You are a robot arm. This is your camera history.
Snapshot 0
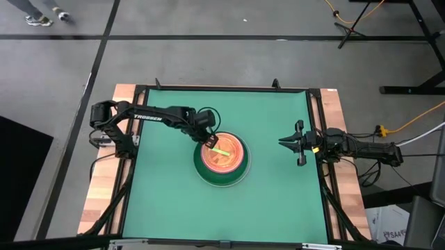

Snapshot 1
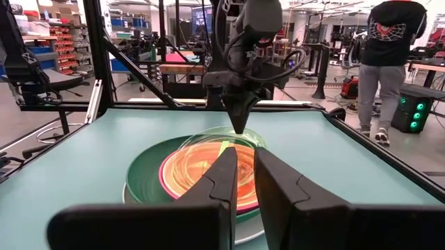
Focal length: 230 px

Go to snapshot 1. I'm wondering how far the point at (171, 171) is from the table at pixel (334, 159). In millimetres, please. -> 339
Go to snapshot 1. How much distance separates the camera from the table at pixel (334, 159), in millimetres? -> 478
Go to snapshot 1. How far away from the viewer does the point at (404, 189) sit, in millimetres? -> 389
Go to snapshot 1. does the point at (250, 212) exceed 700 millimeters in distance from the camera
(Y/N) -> N
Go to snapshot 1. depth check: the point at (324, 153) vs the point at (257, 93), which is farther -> point at (324, 153)
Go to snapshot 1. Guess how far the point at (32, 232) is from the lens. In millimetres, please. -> 283
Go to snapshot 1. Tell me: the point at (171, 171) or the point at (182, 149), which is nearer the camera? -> point at (171, 171)
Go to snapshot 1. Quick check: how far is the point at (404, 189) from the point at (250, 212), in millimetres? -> 294
